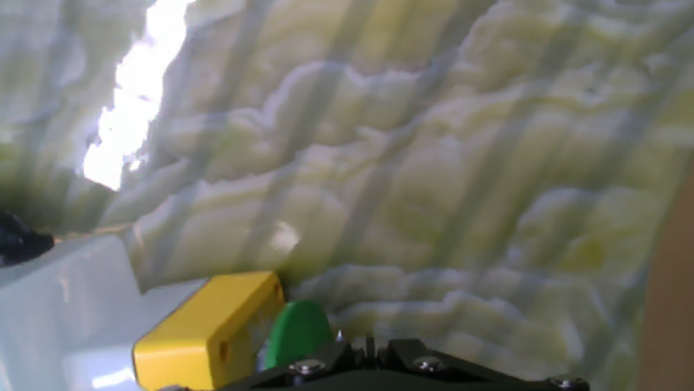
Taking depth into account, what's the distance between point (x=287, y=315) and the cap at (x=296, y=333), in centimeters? approximately 0.9 cm
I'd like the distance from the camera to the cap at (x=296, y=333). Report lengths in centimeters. approximately 25.9 cm
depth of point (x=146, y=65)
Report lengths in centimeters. approximately 28.5 cm
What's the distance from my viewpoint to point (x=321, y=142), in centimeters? approximately 27.6 cm
